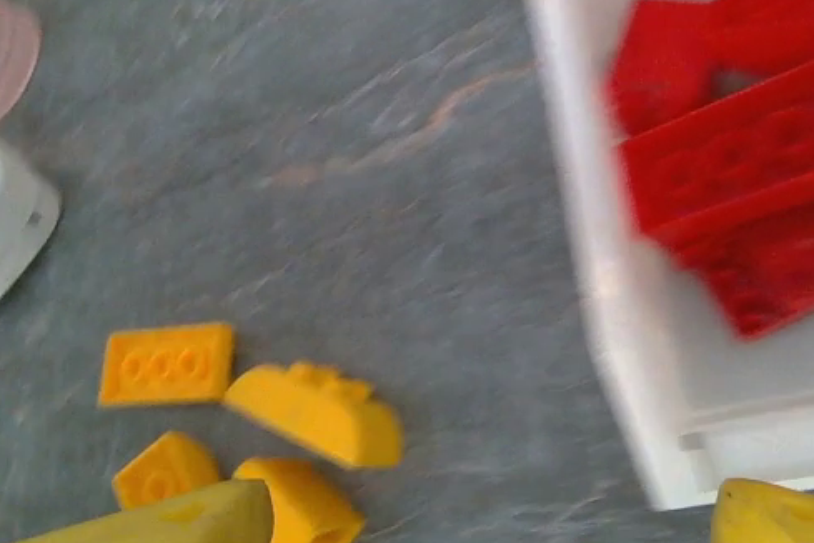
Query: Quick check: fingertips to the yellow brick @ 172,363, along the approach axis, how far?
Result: About 16.9 centimetres
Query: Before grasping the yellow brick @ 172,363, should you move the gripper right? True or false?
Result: False
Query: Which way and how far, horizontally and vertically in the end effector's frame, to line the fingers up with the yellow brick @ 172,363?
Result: Left 14.1 centimetres, down 9.1 centimetres
